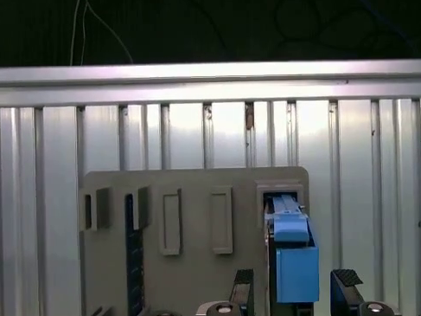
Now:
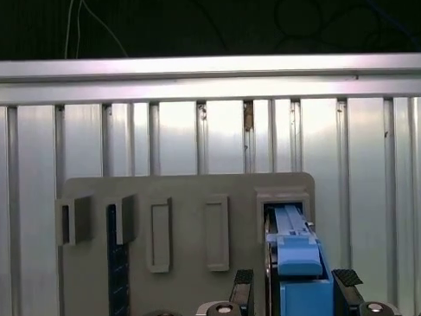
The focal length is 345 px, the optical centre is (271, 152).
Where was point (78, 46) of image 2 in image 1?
[83, 48]
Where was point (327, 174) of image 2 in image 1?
[320, 169]
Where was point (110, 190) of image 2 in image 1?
[126, 181]
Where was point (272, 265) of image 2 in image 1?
[270, 235]
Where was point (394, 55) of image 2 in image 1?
[380, 62]
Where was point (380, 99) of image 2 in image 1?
[368, 100]
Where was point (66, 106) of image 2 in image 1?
[87, 107]
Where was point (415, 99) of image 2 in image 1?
[399, 101]
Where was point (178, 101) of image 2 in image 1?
[187, 103]
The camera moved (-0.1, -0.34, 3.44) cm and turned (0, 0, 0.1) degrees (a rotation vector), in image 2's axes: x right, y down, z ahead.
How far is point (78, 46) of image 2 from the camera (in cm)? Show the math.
In image 1: (83, 48)
Lens distortion: small
Without the rotation = (83, 48) rotated by (0, 0, -0.1) degrees = (83, 48)
Disparity in x = 83 - 78 = 5 px, too small to triangulate
Depth: about 111.6 cm
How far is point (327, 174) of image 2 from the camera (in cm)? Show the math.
In image 1: (320, 169)
Lens distortion: small
Without the rotation = (320, 169) rotated by (0, 0, -0.1) degrees = (320, 169)
Disparity in x = 320 - 327 = -7 px, too small to triangulate
Depth: about 29.1 cm
